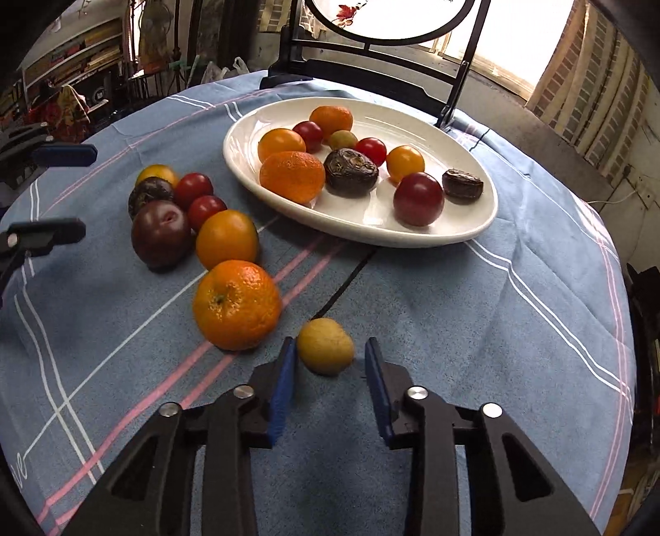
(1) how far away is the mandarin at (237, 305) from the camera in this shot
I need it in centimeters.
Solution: I'd say 10.3 centimeters.
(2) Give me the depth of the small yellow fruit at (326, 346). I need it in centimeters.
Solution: 11.0 centimeters from the camera.
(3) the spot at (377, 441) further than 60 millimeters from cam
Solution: Yes
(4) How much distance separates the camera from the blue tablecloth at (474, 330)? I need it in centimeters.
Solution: I'd say 14.5 centimeters.
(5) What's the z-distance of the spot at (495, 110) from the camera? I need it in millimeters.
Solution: That's 678 millimeters.
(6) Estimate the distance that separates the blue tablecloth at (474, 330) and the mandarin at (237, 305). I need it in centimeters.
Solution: Just about 14.2 centimeters.
